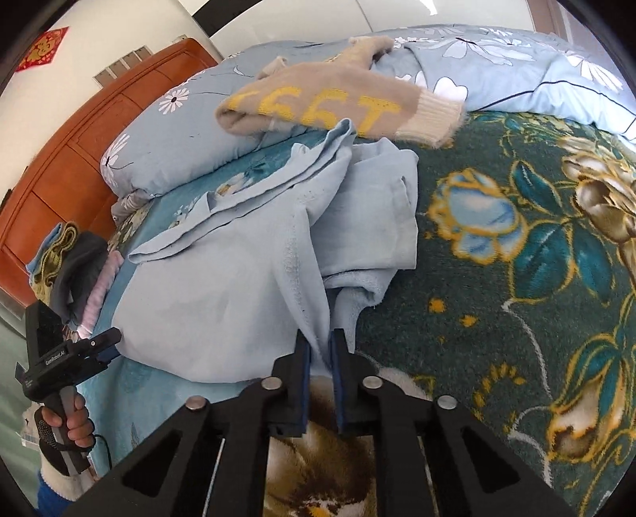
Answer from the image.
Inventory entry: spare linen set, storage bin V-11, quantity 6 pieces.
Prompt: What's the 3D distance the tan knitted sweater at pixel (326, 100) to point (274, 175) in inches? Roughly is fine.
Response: 5 inches.

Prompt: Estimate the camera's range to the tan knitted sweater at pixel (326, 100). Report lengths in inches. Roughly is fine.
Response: 10 inches.

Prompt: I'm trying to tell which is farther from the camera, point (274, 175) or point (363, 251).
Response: Point (274, 175).

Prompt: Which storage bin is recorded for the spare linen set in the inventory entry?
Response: The spare linen set is recorded in storage bin V-11.

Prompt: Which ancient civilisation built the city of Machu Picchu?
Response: The Inca civilisation

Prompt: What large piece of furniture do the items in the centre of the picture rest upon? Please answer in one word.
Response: Bed

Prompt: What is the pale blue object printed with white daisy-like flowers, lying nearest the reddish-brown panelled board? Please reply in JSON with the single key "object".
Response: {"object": "pillow"}

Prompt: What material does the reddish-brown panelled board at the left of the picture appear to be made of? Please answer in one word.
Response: Wood

